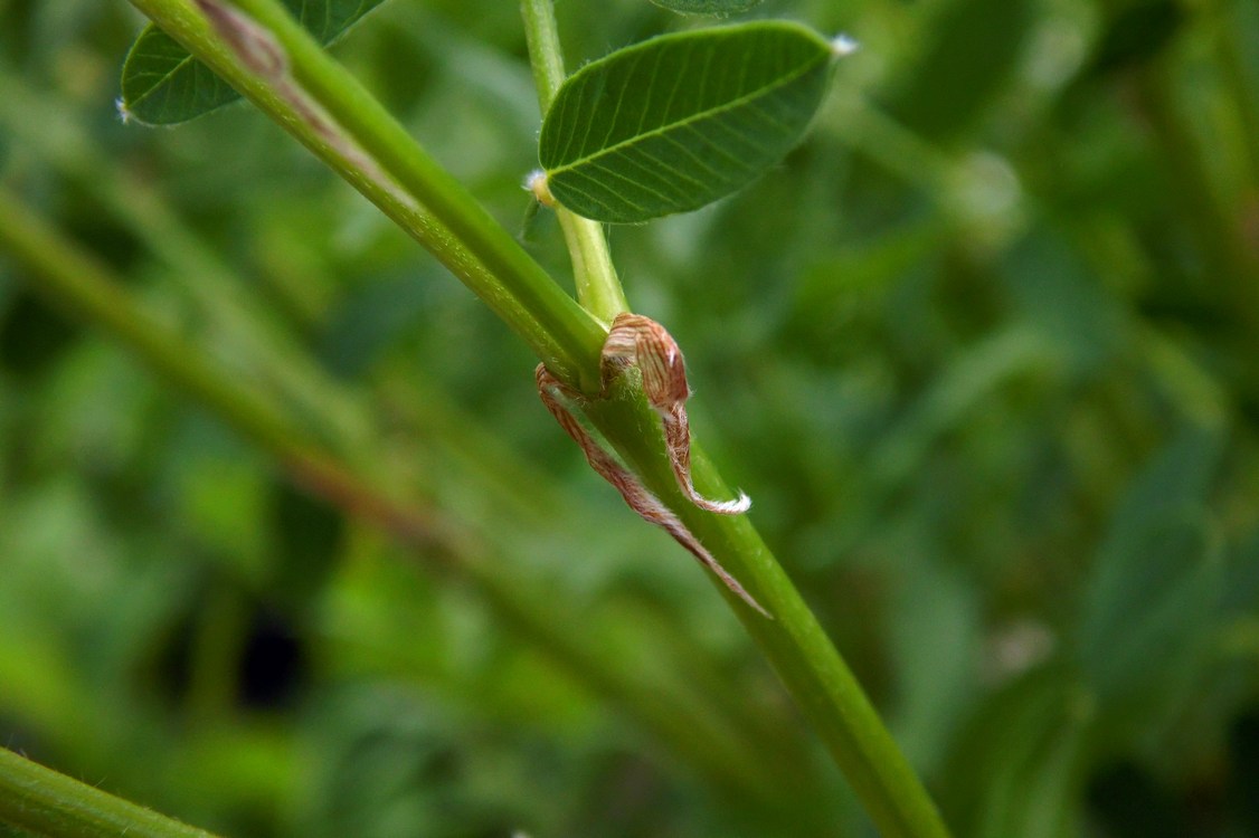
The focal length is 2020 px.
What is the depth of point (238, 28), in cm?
9.6
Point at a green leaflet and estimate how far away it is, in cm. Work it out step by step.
Pixel: (680, 118)
Opposite edges: (547, 173), (836, 50)
Size in pixels = √((836 − 547)² + (173 − 50)²) = 314 px
Physical size ≈ 1.7 cm
Depth = focal length × physical size ÷ size in pixels = 2020 × 1.7 ÷ 314 = 10.9 cm
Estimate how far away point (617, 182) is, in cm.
11.5
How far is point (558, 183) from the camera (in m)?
0.116
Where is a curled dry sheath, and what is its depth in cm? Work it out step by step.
Pixel: (672, 416)
Opposite edges: (612, 322), (766, 615)
Size in pixels = √((766 − 612)² + (615 − 322)²) = 331 px
Physical size ≈ 1.8 cm
Depth = focal length × physical size ÷ size in pixels = 2020 × 1.8 ÷ 331 = 11.0 cm
